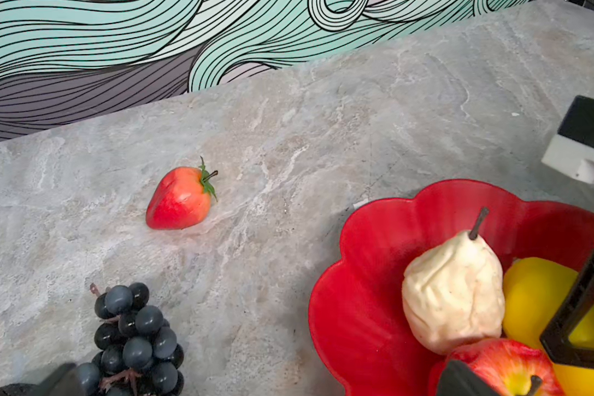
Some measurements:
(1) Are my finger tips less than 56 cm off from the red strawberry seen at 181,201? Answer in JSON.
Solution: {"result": true}
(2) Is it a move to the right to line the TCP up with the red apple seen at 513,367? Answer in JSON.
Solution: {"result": true}
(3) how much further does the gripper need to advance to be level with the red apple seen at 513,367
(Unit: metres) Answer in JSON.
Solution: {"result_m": 0.071}
